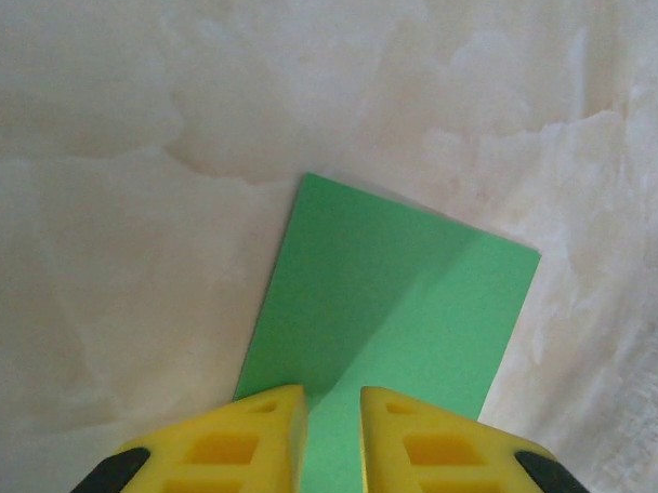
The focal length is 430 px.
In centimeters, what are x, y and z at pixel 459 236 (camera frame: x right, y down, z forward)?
(3.4, -0.3, 11.0)

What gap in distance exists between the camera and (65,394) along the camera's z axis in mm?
64

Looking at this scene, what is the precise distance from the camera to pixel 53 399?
0.207ft

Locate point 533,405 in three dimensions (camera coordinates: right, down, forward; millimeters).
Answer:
(84, 66, 173)

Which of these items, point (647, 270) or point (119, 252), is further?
point (647, 270)

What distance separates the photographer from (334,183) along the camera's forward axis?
3.23 inches

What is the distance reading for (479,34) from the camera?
0.309 feet

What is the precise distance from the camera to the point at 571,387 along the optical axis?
194 millimetres

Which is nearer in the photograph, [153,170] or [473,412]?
[153,170]

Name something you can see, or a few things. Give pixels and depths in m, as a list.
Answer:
- green paper (399,302): 0.103 m

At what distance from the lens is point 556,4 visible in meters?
0.108

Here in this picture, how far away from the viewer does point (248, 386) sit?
0.275 ft

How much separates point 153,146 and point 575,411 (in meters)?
0.228

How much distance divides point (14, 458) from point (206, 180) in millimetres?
51

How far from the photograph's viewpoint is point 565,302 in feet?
0.534

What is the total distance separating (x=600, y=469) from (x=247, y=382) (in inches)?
11.44
